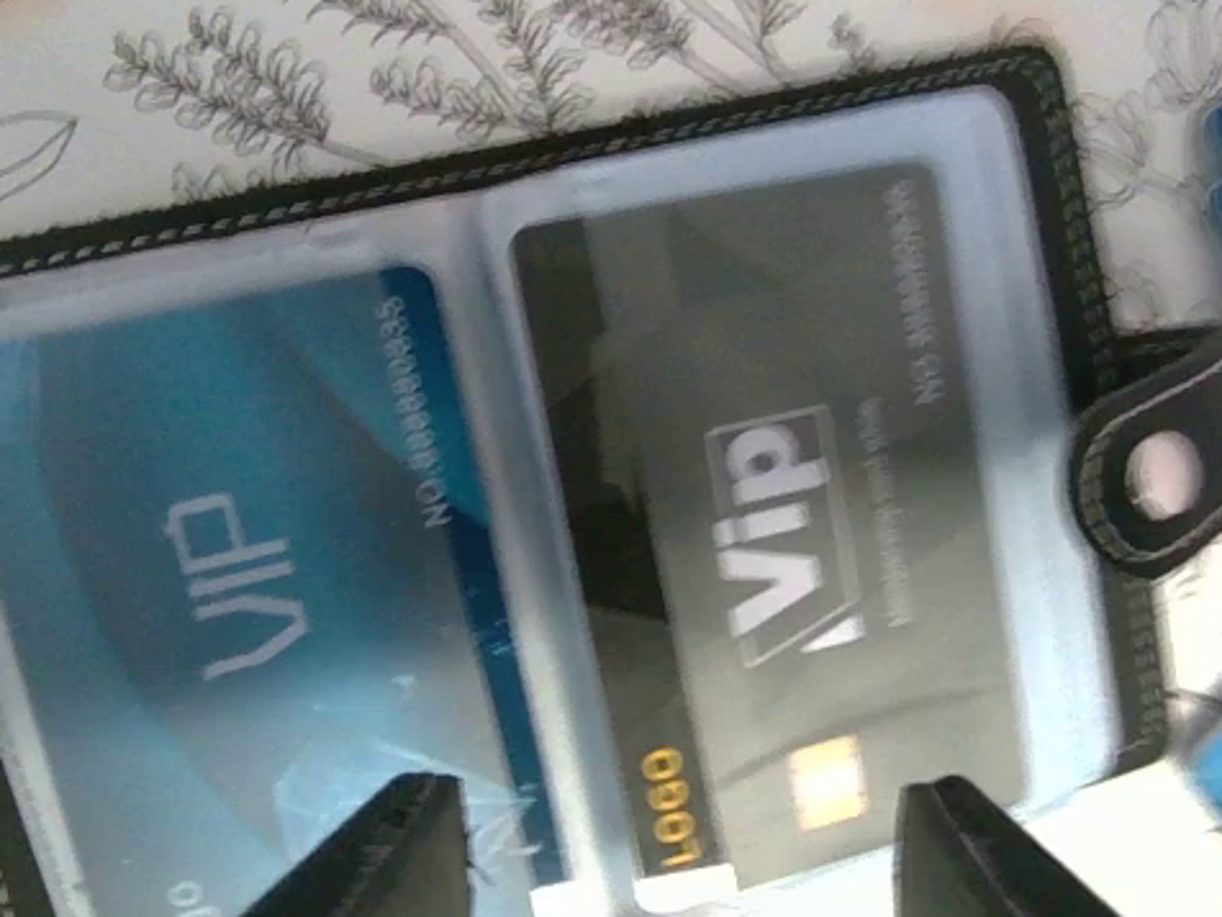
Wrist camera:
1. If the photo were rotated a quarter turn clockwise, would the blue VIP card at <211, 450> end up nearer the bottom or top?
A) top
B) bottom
A
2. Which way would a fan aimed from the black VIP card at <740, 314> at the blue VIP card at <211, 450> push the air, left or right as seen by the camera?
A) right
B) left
B
